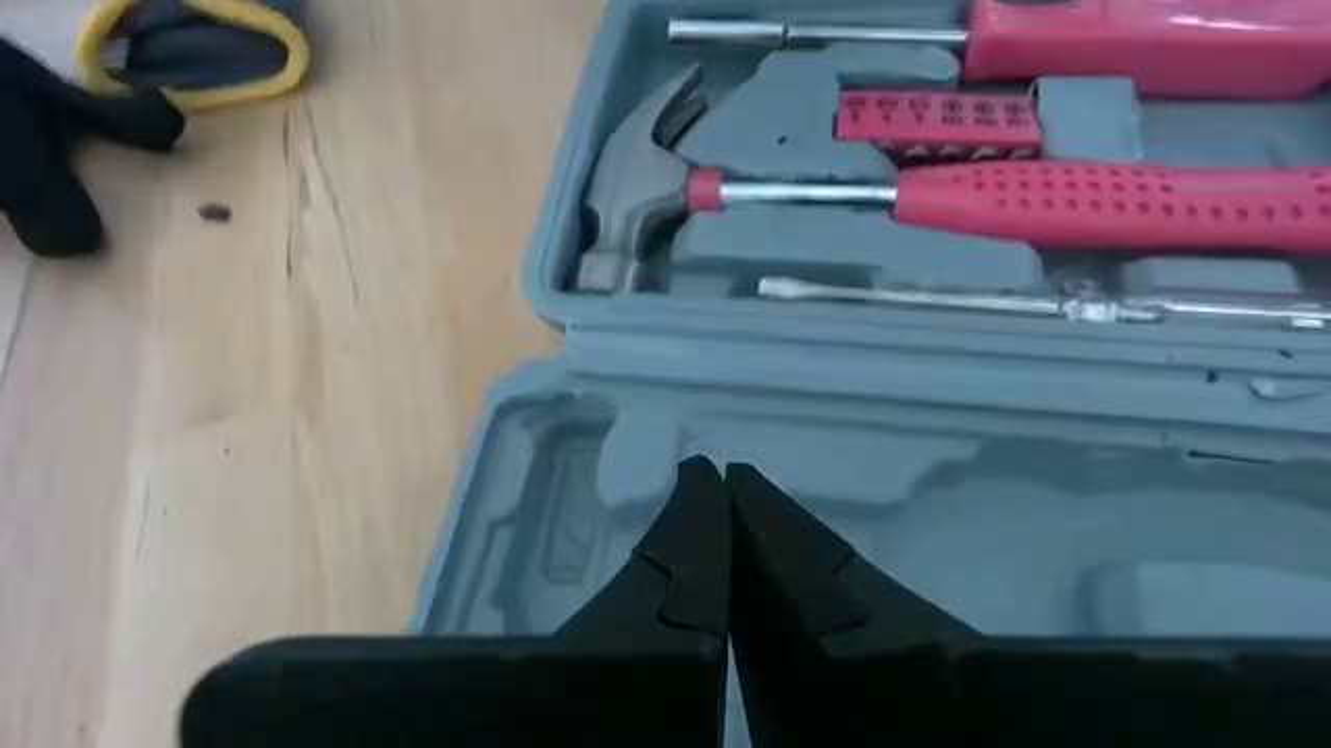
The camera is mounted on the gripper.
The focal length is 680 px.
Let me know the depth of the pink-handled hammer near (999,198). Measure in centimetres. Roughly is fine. Approximately 16 centimetres
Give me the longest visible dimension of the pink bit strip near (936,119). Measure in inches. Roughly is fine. Approximately 2 inches
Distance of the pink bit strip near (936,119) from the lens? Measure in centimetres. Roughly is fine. Approximately 18 centimetres
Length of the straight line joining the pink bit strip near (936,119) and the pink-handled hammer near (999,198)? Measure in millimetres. Approximately 30 millimetres
